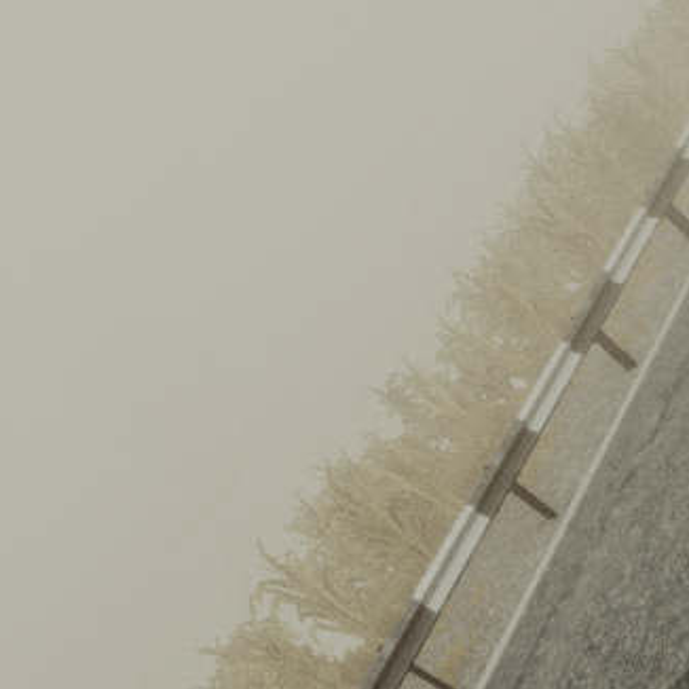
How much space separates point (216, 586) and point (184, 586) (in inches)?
441

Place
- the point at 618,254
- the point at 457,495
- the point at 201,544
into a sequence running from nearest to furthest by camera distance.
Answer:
1. the point at 618,254
2. the point at 457,495
3. the point at 201,544

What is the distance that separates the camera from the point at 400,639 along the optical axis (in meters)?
5.40

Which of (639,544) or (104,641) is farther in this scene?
(104,641)

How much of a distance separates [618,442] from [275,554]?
740 inches

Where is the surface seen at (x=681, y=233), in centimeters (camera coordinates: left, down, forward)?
(-445, -146, 868)

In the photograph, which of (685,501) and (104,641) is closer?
(685,501)

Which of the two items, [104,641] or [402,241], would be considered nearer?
[104,641]

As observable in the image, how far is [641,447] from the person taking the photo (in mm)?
5538

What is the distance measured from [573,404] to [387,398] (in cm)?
520

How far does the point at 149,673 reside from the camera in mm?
30847

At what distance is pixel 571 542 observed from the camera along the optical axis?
551 cm

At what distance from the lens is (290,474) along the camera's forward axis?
3386 centimetres

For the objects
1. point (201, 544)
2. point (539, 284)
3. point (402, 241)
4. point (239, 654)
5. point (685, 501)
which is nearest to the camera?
point (685, 501)
